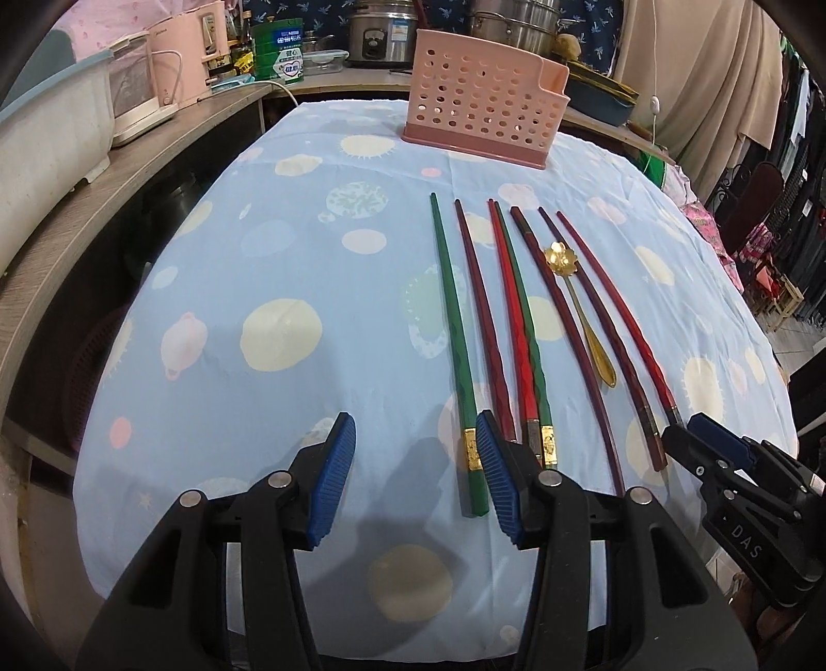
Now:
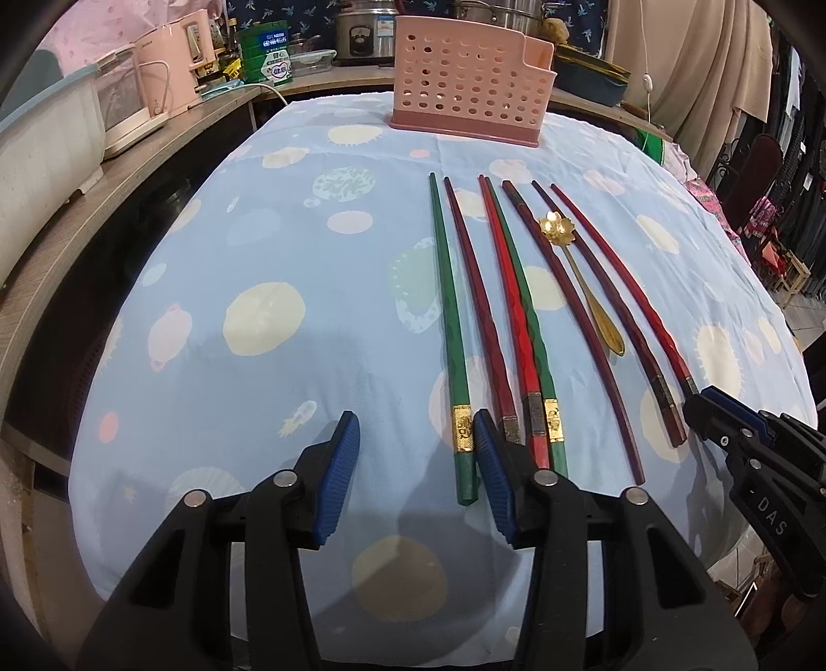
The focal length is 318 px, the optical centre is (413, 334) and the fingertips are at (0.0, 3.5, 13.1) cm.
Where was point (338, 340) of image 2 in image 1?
[352, 361]
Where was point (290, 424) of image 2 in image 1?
[309, 439]
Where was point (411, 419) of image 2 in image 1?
[422, 439]
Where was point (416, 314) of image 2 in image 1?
[427, 340]
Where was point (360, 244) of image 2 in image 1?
[372, 266]
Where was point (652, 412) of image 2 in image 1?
[638, 439]
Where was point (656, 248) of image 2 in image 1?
[652, 280]
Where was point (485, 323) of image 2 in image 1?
[491, 352]
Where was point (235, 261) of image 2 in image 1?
[250, 273]
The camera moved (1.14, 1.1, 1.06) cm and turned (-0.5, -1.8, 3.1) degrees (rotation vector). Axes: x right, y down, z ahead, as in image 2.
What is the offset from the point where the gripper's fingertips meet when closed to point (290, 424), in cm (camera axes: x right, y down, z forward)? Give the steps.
In image 1: (309, 439)
Lens distortion: small
Corrected for the turn = (309, 439) rotated by (0.5, 1.8, -3.1) degrees = (326, 440)
Disparity in x = 326 - 290 = 36 px
Pixels from centre = 326 - 413 = -87 px
Depth = (focal length · move right - pixels from centre · move ahead) / disparity = (318 · 1.14 - (-87) · 1.06) / 36 = (362.52 - (-92.22)) / 36 = 454.74 / 36 = 12.6 cm
Right of the camera ≈ -5.3 cm
Down from the camera ≈ 3.9 cm
Offset = (right, down, depth) - fingertips = (-5.3, 3.9, 12.6) - (0.0, 3.5, 13.1) = (-5.3, 0.4, -0.5) cm
Between the fingers? no
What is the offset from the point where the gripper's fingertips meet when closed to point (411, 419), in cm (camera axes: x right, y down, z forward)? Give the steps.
In image 1: (422, 439)
Lens distortion: small
Corrected for the turn = (422, 439) rotated by (0.5, 1.8, -3.1) degrees = (438, 435)
Disparity in x = 438 - 411 = 27 px
Pixels from centre = 438 - 413 = 25 px
Depth = (focal length · move right - pixels from centre · move ahead) / disparity = (318 · 1.14 - 25 · 1.06) / 27 = (362.52 - 26.5) / 27 = 336.02 / 27 = 12.4 cm
Right of the camera = (x - centre x) · depth / focal length = (411 - 413) · 12.4 / 318 = -0.1 cm
Down from the camera = (y - centre y) · depth / focal length = (419 - 334) · 12.4 / 318 = 3.3 cm
Offset = (right, down, depth) - fingertips = (-0.1, 3.3, 12.4) - (0.0, 3.5, 13.1) = (-0.1, -0.2, -0.7) cm
Between the fingers? yes
